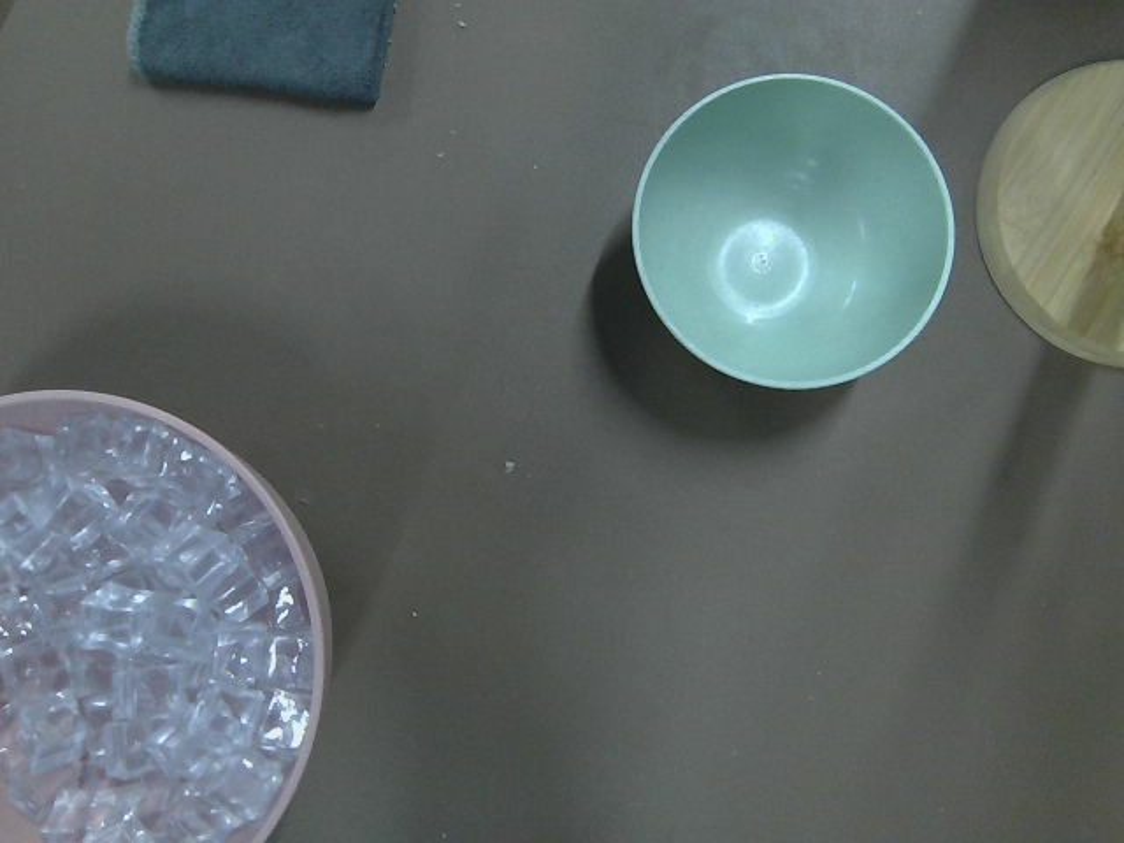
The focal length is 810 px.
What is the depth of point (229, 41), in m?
0.392
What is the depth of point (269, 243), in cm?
39.7
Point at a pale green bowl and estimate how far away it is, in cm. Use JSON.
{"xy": [794, 232], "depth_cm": 38.6}
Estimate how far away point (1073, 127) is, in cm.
39.1
